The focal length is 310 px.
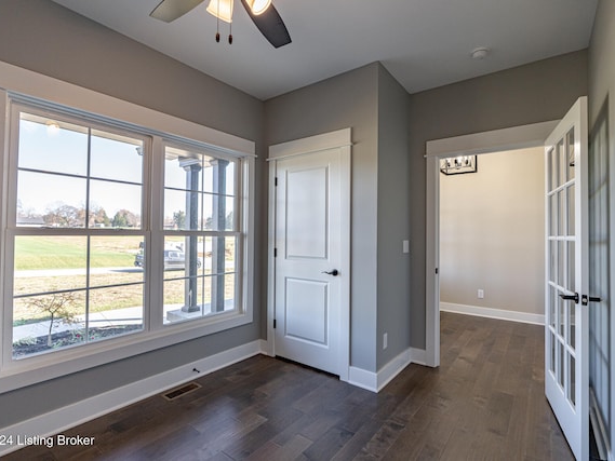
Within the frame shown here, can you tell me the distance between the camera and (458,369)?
9.43ft

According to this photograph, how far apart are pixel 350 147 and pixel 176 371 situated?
239cm

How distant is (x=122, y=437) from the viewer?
196 centimetres

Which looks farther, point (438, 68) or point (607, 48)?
point (438, 68)

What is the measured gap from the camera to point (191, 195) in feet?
9.29

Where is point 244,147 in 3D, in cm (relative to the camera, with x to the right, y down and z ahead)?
(-62, -84, 317)

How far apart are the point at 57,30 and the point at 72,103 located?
445 millimetres

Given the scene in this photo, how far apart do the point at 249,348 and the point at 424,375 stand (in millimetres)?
1716

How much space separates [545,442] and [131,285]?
296cm

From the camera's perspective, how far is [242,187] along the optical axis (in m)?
3.26

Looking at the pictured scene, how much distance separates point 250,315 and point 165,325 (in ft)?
2.85

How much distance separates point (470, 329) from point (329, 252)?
99.6 inches

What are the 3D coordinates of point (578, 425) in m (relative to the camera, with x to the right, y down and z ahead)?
(1.47, 1.06, 1.65)

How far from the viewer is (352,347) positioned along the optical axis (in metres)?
2.67

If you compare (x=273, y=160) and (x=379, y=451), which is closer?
(x=379, y=451)

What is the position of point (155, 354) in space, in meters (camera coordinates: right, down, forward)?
(-1.19, 0.98, 2.51)

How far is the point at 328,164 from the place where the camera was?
289cm

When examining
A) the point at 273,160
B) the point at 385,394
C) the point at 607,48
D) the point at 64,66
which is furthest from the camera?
the point at 273,160

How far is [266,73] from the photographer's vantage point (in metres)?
2.85

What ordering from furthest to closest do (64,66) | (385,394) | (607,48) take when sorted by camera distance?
(385,394), (64,66), (607,48)

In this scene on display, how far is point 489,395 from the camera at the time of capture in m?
2.40

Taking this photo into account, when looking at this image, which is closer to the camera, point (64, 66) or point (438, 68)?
point (64, 66)

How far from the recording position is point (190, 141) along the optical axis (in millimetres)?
2750
